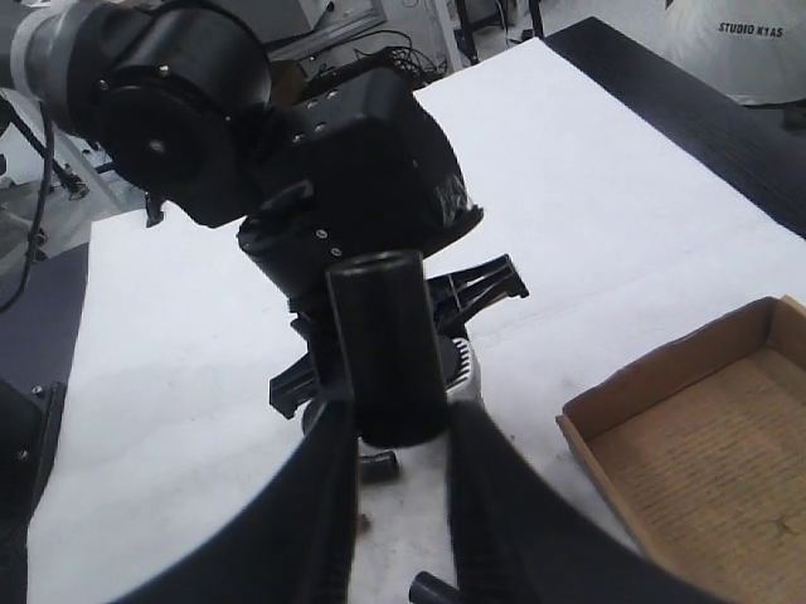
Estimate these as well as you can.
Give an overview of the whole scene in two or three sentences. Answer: A black robot arm extends over a white work surface, and a dark cylinder appears close to the camera between blurry dark gripper fingers. An open brown cardboard box sits on the right, and a few small dark objects lie on the table. Cables and other equipment are visible in the background.
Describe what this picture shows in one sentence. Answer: A black robot arm with a gripper reaches over a white tabletop, with a dark cylindrical object in the foreground and an open cardboard box to the right.
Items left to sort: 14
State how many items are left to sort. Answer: 14 items
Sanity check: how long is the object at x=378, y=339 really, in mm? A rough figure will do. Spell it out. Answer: thirty-six millimetres
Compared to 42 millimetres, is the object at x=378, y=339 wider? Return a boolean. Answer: false
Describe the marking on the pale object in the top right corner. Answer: It has dark printed lettering that appears to read "STUDIO K1AS".
